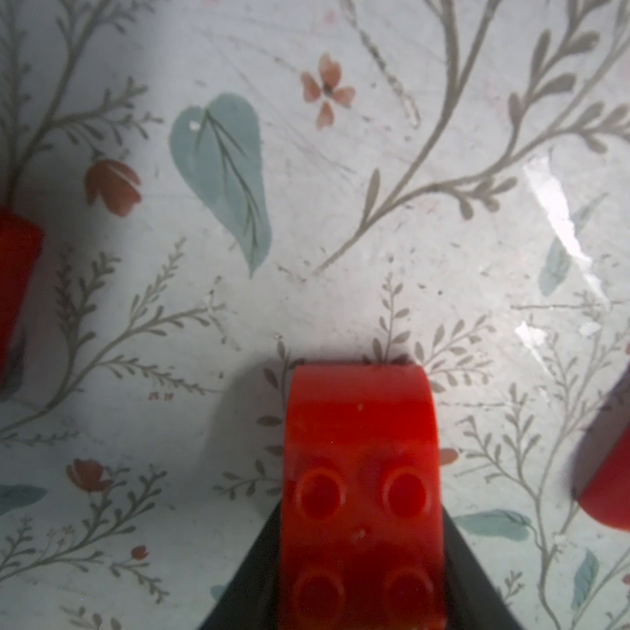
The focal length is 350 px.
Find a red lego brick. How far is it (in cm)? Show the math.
Location: (359, 436)
Edge pixels: (282, 496), (440, 496)
Size in the image = 440 - 282 = 158 px
Physical size ≈ 3.1 cm
Distance from the camera = focal length * physical size / size in the image = 350 * 3.1 / 158 = 6.9 cm
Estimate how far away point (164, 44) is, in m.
0.068
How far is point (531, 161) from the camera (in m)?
0.078
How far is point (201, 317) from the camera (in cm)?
8.7
